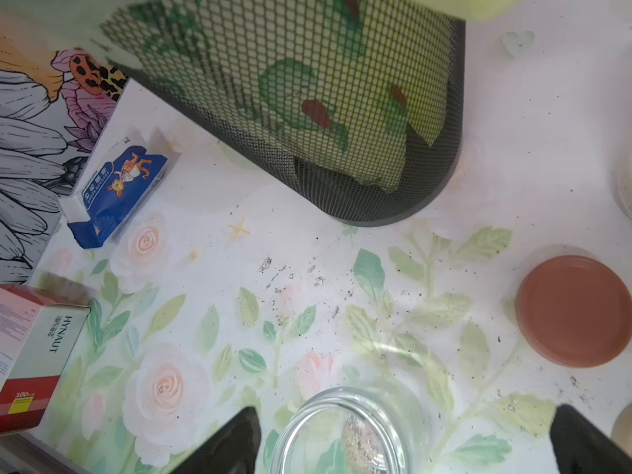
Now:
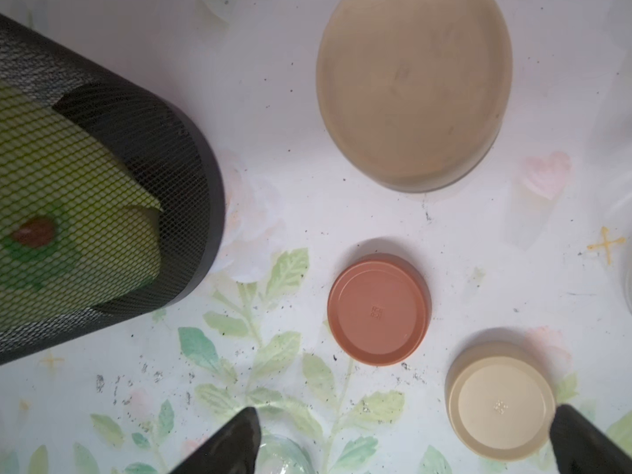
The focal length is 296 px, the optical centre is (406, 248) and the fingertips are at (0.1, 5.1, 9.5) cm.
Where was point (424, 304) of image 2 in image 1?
[630, 322]
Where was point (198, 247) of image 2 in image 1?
[418, 190]
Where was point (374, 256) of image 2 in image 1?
[585, 260]
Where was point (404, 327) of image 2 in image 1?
[599, 336]
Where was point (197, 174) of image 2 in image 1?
[454, 137]
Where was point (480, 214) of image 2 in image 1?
out of view
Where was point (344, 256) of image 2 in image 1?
[547, 251]
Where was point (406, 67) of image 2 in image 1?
out of view
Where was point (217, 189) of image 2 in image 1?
[456, 156]
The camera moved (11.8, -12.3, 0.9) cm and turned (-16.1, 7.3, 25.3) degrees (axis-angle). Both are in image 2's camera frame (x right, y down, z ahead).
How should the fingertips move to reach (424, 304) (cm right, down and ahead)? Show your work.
Match in image 1: (630, 322)
Lens distortion: small
Corrected for the turn = (630, 322) rotated by (16.1, -7.3, -25.3) degrees = (571, 150)
Shift in y = 150 - 304 = -154 px
Pixels from centre = 150 - 248 = -98 px
Depth = (focal length × move down - pixels from centre × move ahead) / shift = (296 × (-12.3) - (-98) × 0.9) / (-154) = (-3640.8 - (-88.2)) / (-154) = -3552.6 / (-154) = 23.1 cm
Right of the camera ≈ 1.4 cm
Down from the camera ≈ 4.0 cm
From the fingertips = (right, down, depth) - fingertips = (1.4, 4.0, 23.1) - (0.1, 5.1, 9.5) = (1.3, -1.1, 13.6) cm
Between the fingers? no
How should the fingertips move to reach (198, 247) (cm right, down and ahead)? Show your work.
Match in image 1: (418, 190)
Lens distortion: small
Corrected for the turn = (418, 190) rotated by (16.1, -7.3, -25.3) degrees = (332, 107)
Shift in y = 107 - 247 = -140 px
Pixels from centre = 107 - 248 = -141 px
Depth = (focal length × move down - pixels from centre × move ahead) / shift = (296 × (-12.3) - (-141) × 0.9) / (-140) = (-3640.8 - (-126.9)) / (-140) = -3513.9 / (-140) = 25.1 cm
Right of the camera = (x - centre x) × depth / focal length = (198 - 406) × 25.1 / 296 = -17.6 cm
Down from the camera = (y - centre y) × depth / focal length = (247 - 248) × 25.1 / 296 = -0.1 cm
From the fingertips = (right, down, depth) - fingertips = (-17.6, -0.1, 25.1) - (0.1, 5.1, 9.5) = (-17.7, -5.2, 15.6) cm
Between the fingers? no
